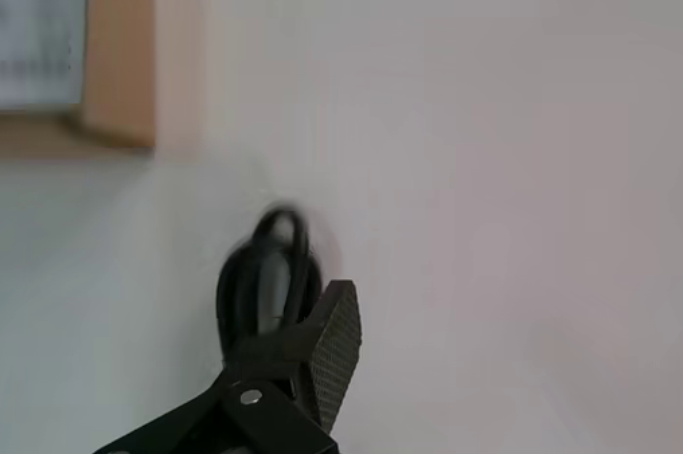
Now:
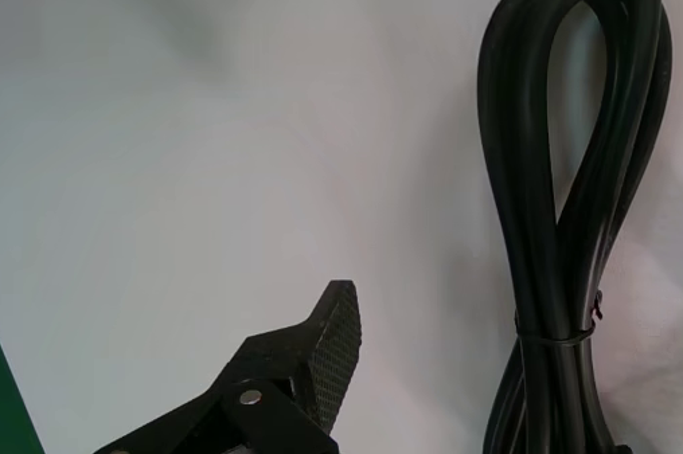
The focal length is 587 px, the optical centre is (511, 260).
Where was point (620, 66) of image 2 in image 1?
[300, 294]
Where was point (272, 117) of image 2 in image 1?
[104, 306]
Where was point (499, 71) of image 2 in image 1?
[236, 294]
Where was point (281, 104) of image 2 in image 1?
[113, 298]
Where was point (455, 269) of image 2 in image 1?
hidden
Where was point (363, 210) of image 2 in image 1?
[158, 366]
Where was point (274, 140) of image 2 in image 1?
[103, 320]
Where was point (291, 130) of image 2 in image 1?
[116, 315]
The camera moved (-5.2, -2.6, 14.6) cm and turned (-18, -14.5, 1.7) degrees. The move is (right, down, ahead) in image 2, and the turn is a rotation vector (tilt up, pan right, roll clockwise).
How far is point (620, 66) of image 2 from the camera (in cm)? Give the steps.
Same point in image 1: (300, 294)
Lens distortion: small
Corrected for the turn = (300, 294) rotated by (18, 14.5, -1.7) degrees = (453, 113)
Shift in x = 453 − 620 = -167 px
Pixels from centre = 453 − 511 = -58 px
Depth = (focal length × move right − pixels from centre × move ahead) ÷ shift = (587 × (-5.2) − (-58) × 14.6) ÷ (-167) = (-3052.4 − (-846.8)) ÷ (-167) = -2205.6 ÷ (-167) = 13.2 cm
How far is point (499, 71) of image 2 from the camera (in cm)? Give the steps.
Same point in image 1: (236, 294)
Lens distortion: small
Corrected for the turn = (236, 294) rotated by (18, 14.5, -1.7) degrees = (395, 116)
Shift in x = 395 − 499 = -104 px
Pixels from centre = 395 − 511 = -116 px
Depth = (focal length × move right − pixels from centre × move ahead) ÷ shift = (587 × (-5.2) − (-116) × 14.6) ÷ (-104) = (-3052.4 − (-1693.6)) ÷ (-104) = -1358.8 ÷ (-104) = 13.1 cm
